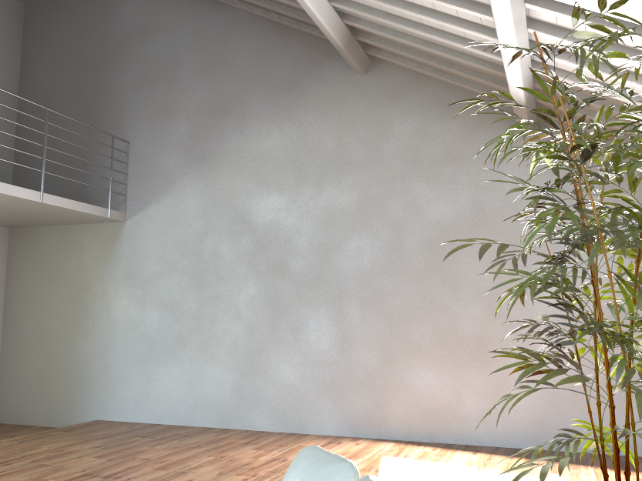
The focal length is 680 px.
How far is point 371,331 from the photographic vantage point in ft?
24.8

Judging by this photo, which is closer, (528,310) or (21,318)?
(528,310)

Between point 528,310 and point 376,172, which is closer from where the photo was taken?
point 528,310

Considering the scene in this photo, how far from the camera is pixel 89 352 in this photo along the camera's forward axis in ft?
28.6

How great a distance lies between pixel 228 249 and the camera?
27.0ft

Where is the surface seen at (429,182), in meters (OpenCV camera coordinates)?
(1.19, -0.64, 7.52)

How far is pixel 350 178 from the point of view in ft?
25.7

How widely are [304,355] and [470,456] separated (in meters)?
2.16

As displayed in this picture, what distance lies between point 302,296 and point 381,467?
241 centimetres

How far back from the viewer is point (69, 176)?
29.9ft

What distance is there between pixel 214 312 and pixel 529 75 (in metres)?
4.49

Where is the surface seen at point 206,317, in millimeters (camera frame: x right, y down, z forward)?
(-1383, 927, 8224)

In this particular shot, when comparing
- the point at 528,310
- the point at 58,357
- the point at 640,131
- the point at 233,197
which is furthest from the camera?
the point at 58,357

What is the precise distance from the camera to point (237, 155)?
833 cm

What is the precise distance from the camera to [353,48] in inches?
288

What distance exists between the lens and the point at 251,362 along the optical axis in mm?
7967

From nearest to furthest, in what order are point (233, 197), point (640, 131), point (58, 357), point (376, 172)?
point (640, 131) → point (376, 172) → point (233, 197) → point (58, 357)

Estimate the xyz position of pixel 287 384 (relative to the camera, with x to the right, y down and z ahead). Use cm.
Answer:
(-38, 163, 779)

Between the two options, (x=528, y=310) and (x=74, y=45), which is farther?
(x=74, y=45)

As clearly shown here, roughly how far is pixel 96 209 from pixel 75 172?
48.1 inches

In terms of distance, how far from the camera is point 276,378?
7.84m

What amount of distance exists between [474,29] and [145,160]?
190 inches

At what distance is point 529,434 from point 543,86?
5.20 meters
